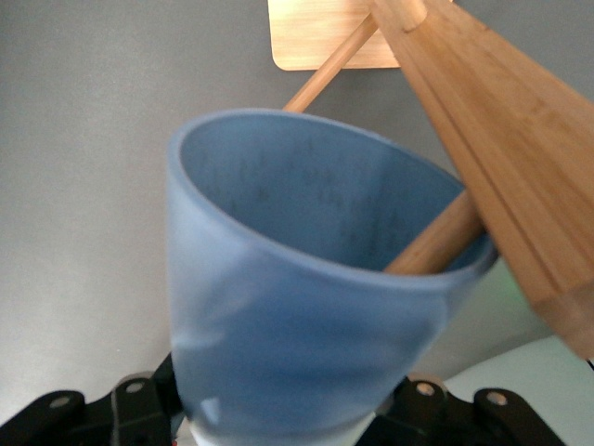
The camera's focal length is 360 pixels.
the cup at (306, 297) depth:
6.7 cm
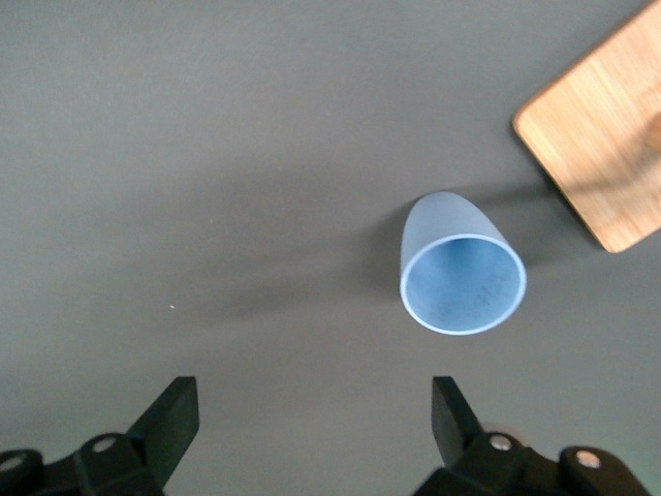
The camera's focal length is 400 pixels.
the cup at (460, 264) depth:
33.1 cm
